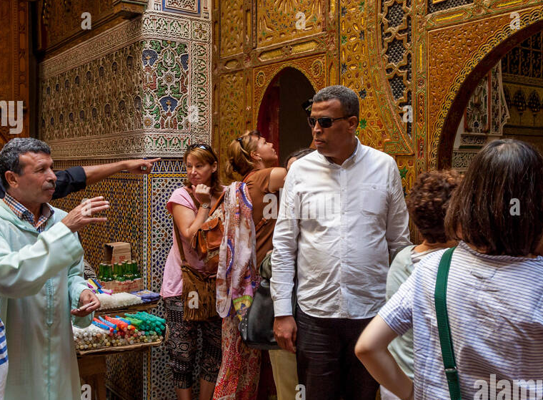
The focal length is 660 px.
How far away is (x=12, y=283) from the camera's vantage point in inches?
91.4

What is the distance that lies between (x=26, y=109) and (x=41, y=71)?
0.46m

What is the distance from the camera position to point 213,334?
449 cm

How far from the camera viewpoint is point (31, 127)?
7.20m

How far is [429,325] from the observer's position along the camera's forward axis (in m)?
1.59

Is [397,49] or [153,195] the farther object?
[153,195]

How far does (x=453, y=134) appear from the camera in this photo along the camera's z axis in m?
3.37

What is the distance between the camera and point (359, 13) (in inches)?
152

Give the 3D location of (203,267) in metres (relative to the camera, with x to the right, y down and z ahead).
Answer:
(-0.46, 0.46, 4.45)

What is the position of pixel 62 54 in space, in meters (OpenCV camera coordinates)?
(-2.05, -1.43, 6.69)

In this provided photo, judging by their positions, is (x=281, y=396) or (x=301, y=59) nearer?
(x=281, y=396)

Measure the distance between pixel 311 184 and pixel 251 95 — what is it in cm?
188

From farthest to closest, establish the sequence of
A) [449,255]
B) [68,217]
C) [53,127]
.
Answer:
[53,127]
[68,217]
[449,255]

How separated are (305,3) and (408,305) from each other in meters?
3.09

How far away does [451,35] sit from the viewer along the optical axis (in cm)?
327

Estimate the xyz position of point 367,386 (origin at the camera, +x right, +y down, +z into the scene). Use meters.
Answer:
(0.44, 0.85, 2.93)

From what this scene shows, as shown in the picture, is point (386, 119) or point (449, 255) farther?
point (386, 119)

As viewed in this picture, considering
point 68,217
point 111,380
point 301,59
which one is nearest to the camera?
point 68,217

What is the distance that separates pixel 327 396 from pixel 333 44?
7.10 ft

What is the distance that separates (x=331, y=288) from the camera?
9.72ft

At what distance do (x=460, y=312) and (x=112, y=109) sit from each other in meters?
4.56

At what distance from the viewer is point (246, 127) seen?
487 centimetres

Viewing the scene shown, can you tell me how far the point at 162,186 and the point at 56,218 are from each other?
7.25ft
